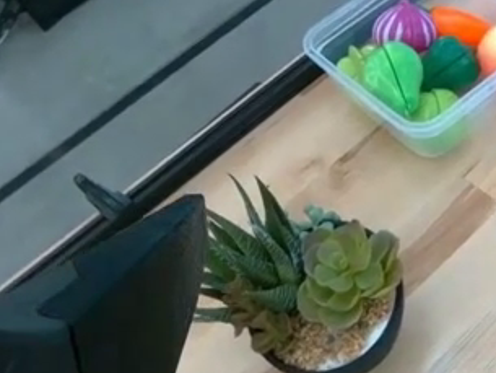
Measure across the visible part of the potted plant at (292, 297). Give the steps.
Physical size ≈ 10.1 cm
Endpoints: (267, 360), (327, 212)
Size in the image = √((327 − 267)² + (360 − 212)²) = 160 px
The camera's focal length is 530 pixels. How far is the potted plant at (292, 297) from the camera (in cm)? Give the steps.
Distance from the camera = focal length × physical size ÷ size in the image = 530 × 10.1 ÷ 160 = 33.5 cm
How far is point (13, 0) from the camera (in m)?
2.646
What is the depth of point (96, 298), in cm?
6.4
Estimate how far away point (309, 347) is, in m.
0.309
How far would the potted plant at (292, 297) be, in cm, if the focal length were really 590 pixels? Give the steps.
Distance from the camera = focal length × physical size ÷ size in the image = 590 × 10.1 ÷ 160 = 37.2 cm
